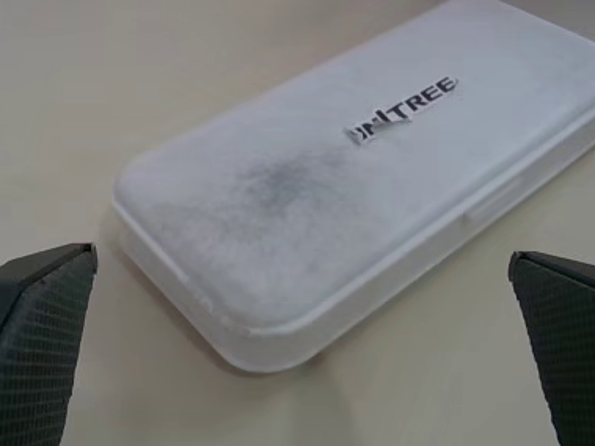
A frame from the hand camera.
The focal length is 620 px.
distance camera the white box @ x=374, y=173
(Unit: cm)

17.9 cm

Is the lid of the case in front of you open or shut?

Shut

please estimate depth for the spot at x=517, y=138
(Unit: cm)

19.2 cm

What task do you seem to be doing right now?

Possibly reaching to grasp a case

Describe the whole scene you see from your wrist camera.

A white, rounded rectangular case lies on a plain, pale surface, with a dark grey smudge on its top and a label reading "UNITREE". Two dark, ridged gripper fingers show at the left and right edges of the view. Nothing else is clearly visible on the surface.

